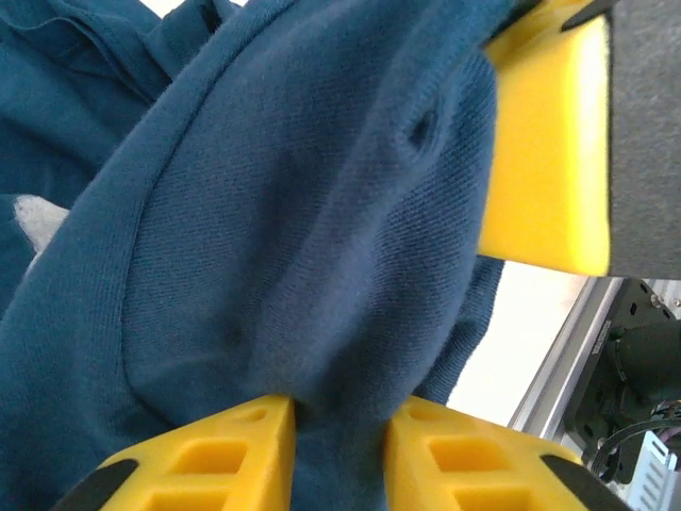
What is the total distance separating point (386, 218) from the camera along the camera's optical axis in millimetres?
66

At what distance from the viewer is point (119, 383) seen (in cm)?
9.9

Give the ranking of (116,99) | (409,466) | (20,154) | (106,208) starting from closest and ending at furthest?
1. (409,466)
2. (106,208)
3. (20,154)
4. (116,99)

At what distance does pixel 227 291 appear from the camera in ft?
0.29

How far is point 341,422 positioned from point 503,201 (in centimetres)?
5.2

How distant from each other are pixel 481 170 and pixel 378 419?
4.8cm

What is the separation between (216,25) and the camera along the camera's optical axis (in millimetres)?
237

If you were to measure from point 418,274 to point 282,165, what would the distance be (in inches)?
1.21

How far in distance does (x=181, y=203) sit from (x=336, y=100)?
0.04 meters

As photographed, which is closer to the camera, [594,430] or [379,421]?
[379,421]

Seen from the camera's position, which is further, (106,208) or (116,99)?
(116,99)

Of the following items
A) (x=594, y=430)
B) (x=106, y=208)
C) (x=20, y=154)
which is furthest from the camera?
(x=594, y=430)

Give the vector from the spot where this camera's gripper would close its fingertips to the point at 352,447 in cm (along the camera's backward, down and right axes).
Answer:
(0.9, 0.3, 0.3)

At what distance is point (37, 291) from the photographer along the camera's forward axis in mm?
94

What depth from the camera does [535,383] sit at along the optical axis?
329 millimetres

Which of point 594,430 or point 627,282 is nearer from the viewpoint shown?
point 594,430

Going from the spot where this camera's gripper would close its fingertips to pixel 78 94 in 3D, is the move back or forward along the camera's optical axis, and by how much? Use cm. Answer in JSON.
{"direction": "forward", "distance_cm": 14.8}

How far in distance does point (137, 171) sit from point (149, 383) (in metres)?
0.05

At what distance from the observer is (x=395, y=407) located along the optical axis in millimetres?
77

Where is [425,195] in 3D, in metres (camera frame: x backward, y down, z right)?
(-0.063, -0.009, 0.014)

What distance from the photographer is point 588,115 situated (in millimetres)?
52

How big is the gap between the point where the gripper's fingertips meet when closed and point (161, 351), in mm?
43

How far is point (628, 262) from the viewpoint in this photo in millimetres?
60

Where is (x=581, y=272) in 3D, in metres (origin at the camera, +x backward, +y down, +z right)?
(-0.061, 0.002, 0.036)

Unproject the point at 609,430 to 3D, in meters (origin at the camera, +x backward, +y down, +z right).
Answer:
(-0.337, 0.141, 0.224)

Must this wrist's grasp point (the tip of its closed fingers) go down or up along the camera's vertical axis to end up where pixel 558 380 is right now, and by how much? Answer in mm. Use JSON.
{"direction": "down", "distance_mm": 66}

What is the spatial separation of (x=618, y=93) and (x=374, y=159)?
0.03m
